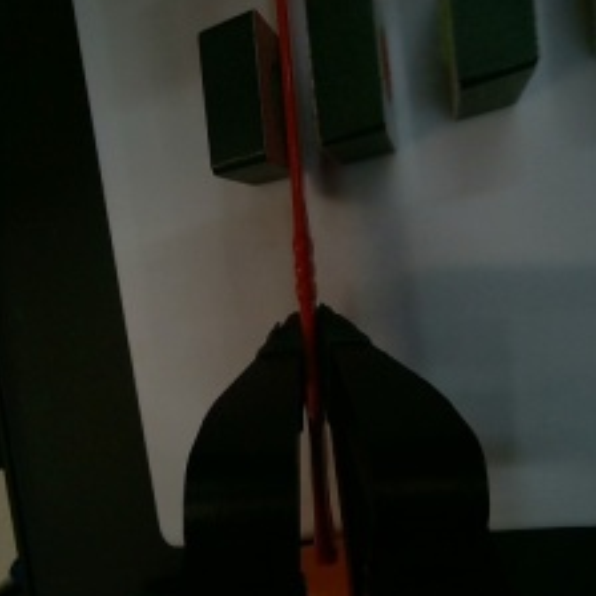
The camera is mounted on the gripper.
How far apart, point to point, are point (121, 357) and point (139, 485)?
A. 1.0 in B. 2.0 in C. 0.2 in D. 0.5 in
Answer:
B. 2.0 in
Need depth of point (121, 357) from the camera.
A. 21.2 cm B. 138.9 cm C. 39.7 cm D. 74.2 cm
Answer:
A. 21.2 cm
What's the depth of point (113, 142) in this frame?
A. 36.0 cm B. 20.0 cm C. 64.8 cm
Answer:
B. 20.0 cm
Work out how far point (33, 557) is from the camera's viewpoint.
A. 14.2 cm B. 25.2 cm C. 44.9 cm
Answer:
B. 25.2 cm
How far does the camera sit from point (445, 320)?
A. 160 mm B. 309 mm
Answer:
A. 160 mm
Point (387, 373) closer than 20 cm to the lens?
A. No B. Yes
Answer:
B. Yes
